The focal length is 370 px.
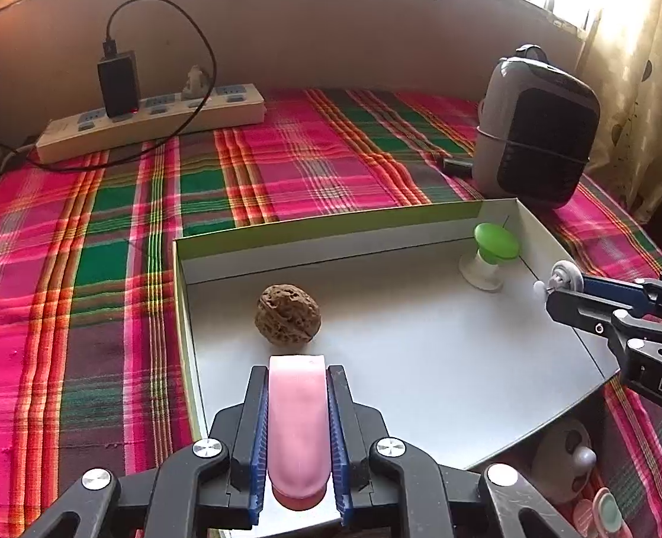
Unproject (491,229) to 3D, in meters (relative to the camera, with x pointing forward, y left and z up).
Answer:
(0.224, -0.107, 0.027)

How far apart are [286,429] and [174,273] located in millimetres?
101

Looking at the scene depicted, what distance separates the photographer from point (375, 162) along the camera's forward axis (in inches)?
12.99

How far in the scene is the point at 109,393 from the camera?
0.488 ft

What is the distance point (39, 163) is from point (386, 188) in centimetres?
36.8

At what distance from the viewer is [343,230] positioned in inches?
8.44

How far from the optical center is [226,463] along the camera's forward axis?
7.0 cm

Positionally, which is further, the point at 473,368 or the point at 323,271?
the point at 323,271

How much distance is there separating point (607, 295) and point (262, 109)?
356 mm

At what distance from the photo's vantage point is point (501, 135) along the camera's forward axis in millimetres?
267

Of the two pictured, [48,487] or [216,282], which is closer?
[48,487]

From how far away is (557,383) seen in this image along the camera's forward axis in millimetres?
183

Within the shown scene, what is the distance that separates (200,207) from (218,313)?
0.333 feet

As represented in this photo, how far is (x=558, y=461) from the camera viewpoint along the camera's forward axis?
131mm

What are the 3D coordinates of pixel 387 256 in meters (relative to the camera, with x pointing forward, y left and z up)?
(0.236, -0.037, 0.008)

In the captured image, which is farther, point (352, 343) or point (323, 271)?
point (323, 271)

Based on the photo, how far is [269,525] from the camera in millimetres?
119
